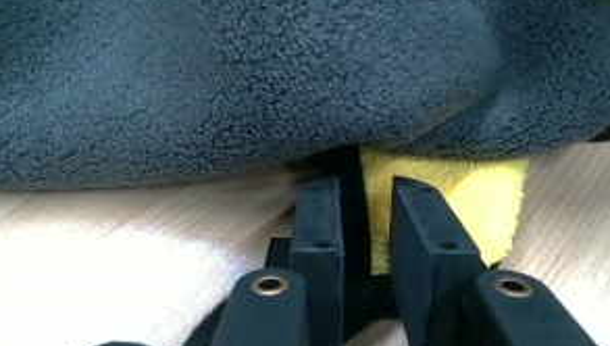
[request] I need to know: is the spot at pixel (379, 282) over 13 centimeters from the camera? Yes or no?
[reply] No
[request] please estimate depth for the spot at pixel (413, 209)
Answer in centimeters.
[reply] That's 8.6 centimeters.
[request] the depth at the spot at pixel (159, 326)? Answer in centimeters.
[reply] It's roughly 10.6 centimeters from the lens.
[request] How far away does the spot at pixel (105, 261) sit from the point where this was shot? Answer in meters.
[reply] Looks like 0.114 meters.
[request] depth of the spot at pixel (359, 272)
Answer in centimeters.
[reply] I'd estimate 10.0 centimeters.
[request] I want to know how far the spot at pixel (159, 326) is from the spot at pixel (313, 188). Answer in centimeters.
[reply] Best guess: 5.0 centimeters.
